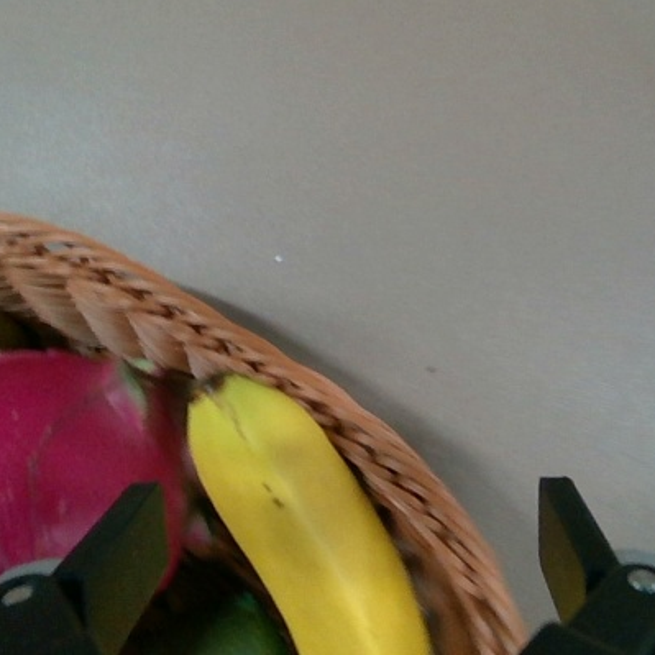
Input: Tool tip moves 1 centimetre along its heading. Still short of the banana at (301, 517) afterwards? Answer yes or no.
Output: yes
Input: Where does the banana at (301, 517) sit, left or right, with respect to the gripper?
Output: I'm going with left.
